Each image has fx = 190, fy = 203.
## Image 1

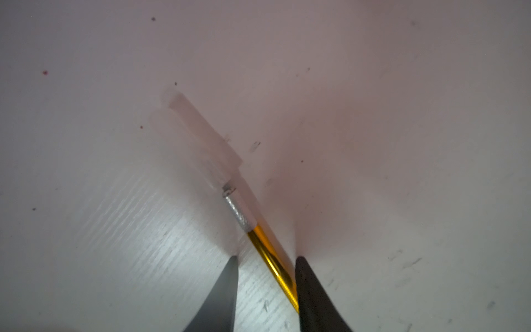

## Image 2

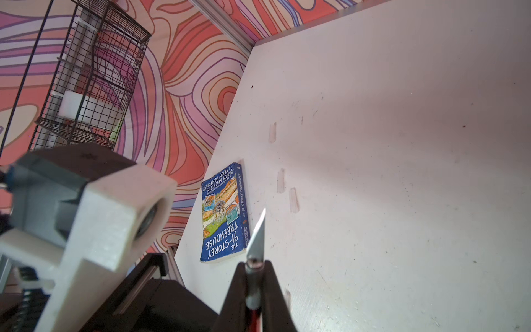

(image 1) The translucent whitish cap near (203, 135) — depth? 0.087 m
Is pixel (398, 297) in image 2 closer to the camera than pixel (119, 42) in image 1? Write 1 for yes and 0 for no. 0
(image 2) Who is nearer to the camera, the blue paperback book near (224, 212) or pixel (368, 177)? Pixel (368, 177)
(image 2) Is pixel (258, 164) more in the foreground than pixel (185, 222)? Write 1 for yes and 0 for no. 1
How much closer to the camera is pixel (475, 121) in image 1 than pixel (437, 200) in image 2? 0.118 m
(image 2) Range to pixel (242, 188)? 0.449 m
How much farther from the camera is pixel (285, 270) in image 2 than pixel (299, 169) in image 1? 0.229 m
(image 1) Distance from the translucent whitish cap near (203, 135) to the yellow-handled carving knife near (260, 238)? 0.056 m
